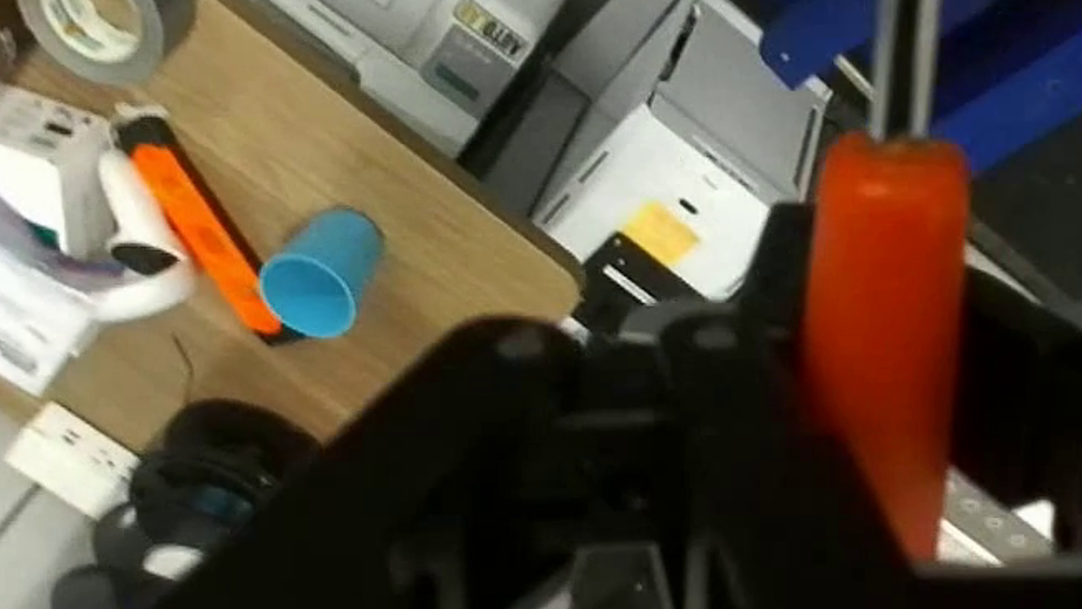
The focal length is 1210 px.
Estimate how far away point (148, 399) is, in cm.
126.5
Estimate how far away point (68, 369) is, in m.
1.262
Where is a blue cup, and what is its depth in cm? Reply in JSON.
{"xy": [315, 275], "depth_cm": 99.2}
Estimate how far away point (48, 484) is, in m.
1.345
